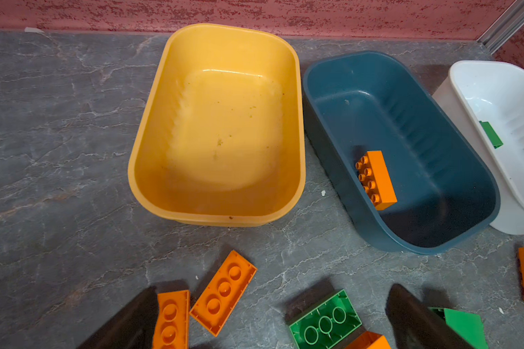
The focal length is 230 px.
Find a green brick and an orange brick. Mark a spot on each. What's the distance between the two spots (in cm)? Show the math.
Green brick: at (324, 326), depth ≈ 21.8 cm
Orange brick: at (214, 306), depth ≈ 21.8 cm
Offset in the image plane ≈ 10.5 cm
Depth offset = 21.8 - 21.8 = 0.0 cm
Straight-line distance = sqrt(offset in the image plane^2 + depth offset^2) = sqrt(10.5^2 + 0.0^2) = 10.5 cm
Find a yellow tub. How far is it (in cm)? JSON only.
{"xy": [217, 163], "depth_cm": 28.9}
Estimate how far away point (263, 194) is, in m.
0.28
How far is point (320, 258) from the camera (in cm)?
26.0
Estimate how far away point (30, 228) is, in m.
0.23
